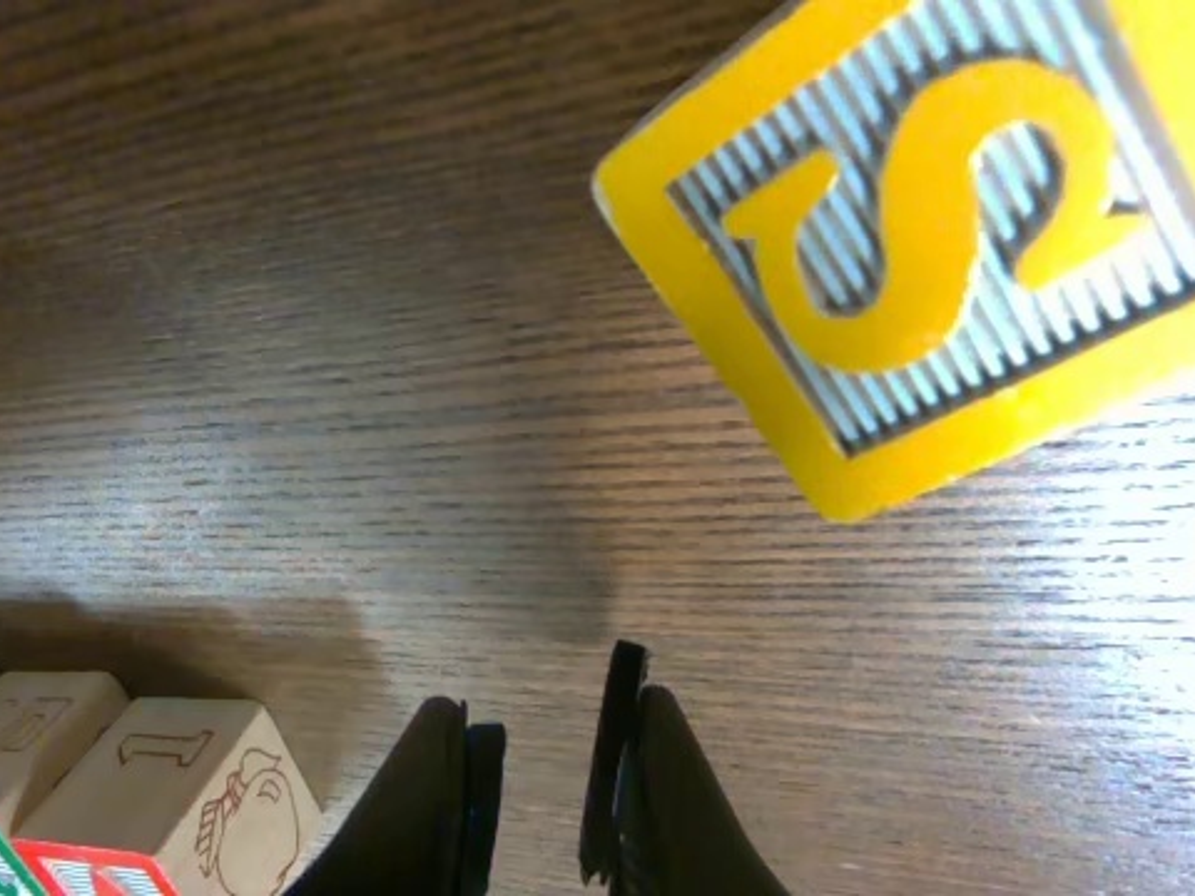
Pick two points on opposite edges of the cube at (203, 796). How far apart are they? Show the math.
True span ≈ 4.2 cm
Edge pixels: (51, 796), (312, 796)
Span in pixels = 312 − 51 = 261 px
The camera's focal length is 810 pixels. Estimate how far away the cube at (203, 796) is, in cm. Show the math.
Depth = focal length × true span / span in pixels = 810 × 4.2 / 261 = 13.0 cm
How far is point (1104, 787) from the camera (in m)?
0.098
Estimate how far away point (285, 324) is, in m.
0.100
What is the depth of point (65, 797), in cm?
12.7
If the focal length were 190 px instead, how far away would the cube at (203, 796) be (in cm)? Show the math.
Depth = focal length × true span / span in pixels = 190 × 4.2 / 261 = 3.1 cm
